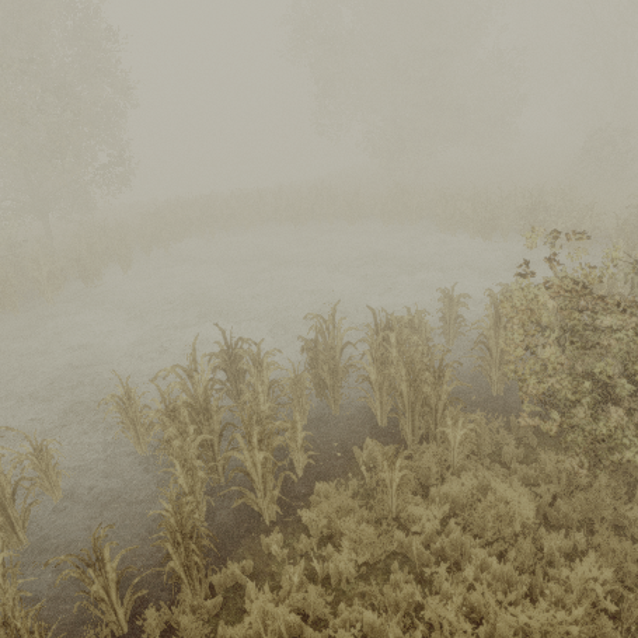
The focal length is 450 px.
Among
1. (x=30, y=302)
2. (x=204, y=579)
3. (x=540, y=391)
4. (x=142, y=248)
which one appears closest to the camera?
(x=204, y=579)

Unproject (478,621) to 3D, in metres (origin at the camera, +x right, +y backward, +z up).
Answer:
(1.69, -4.96, -3.22)

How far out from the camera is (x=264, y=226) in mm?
24728

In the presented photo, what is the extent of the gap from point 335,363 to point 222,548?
3.69 meters

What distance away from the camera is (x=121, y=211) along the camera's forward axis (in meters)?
33.8

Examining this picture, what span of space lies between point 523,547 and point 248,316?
9.66 meters

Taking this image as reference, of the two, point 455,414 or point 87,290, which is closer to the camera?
point 455,414

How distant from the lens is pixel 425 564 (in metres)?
5.60

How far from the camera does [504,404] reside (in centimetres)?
837

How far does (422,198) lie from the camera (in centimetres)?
2065

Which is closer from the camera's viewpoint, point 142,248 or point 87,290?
point 87,290

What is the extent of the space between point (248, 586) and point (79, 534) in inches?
116

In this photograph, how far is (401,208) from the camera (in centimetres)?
2133

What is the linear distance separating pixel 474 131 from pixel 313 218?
15.5m

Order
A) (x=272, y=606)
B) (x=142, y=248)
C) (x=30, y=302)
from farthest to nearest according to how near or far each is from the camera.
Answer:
1. (x=142, y=248)
2. (x=30, y=302)
3. (x=272, y=606)

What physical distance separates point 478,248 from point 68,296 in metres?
15.7

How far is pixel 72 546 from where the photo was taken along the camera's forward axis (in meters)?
6.25

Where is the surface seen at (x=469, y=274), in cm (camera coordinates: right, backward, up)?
(489, -1495, 150)

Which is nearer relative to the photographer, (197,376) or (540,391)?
(540,391)

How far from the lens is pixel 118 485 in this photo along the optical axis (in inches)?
286

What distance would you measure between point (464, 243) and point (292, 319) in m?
8.95

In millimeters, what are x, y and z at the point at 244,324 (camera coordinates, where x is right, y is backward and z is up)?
(-2172, -12866, -141)
